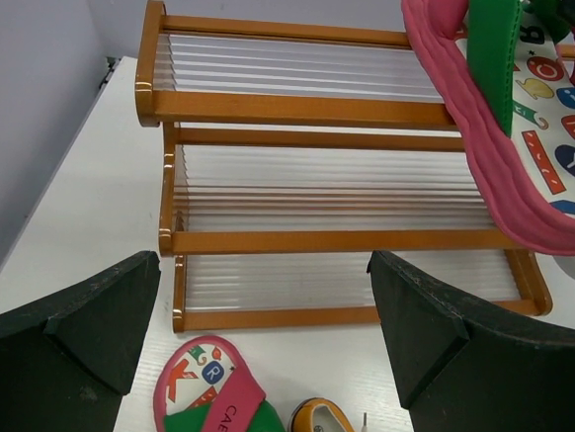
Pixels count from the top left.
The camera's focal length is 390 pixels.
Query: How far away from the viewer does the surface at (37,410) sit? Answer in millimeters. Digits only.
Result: 75
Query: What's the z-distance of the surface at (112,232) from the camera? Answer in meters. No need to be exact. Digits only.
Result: 0.51
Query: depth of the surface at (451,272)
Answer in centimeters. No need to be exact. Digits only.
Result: 55
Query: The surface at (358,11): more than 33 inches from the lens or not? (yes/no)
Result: No
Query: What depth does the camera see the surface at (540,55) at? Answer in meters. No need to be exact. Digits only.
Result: 0.28
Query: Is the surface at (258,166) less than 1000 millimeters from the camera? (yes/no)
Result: Yes
